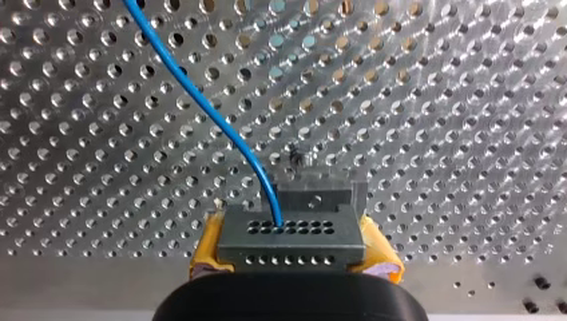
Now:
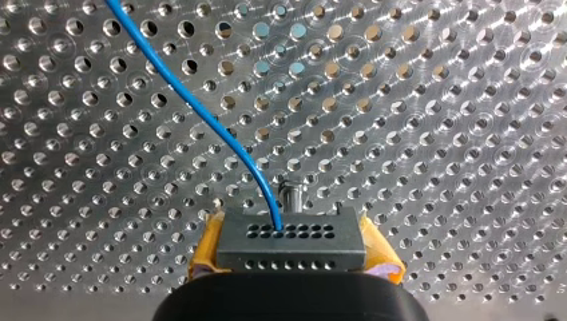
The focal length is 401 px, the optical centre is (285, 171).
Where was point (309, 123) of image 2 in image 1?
[319, 94]
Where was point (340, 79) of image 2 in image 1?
[349, 52]
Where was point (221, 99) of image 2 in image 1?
[238, 71]
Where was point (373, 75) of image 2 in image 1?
[380, 48]
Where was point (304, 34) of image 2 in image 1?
[316, 9]
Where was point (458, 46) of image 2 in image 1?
[457, 20]
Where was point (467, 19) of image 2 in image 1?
out of view
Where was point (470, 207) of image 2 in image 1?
[466, 173]
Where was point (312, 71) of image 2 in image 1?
[323, 44]
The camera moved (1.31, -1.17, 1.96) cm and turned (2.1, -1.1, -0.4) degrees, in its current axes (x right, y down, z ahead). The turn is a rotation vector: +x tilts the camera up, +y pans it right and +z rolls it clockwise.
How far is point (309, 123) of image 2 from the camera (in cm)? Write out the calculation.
Match in image 1: (319, 94)
Lens distortion: small
Corrected for the turn = (319, 94) rotated by (-2.1, 1.1, 0.4) degrees = (327, 109)
Disparity in x = 327 - 309 = 18 px
Pixels from centre = 327 - 285 = 42 px
Depth = (focal length * move right - pixels from centre * move ahead) / disparity = (401 * 1.31 - 42 * 1.96) / 18 = (525.31 - 82.32) / 18 = 442.99 / 18 = 24.6 cm
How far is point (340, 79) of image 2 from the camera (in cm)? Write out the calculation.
Match in image 1: (349, 52)
Lens distortion: small
Corrected for the turn = (349, 52) rotated by (-2.1, 1.1, 0.4) degrees = (357, 68)
Disparity in x = 357 - 340 = 17 px
Pixels from centre = 357 - 285 = 72 px
Depth = (focal length * move right - pixels from centre * move ahead) / disparity = (401 * 1.31 - 72 * 1.96) / 17 = (525.31 - 141.12) / 17 = 384.19 / 17 = 22.6 cm
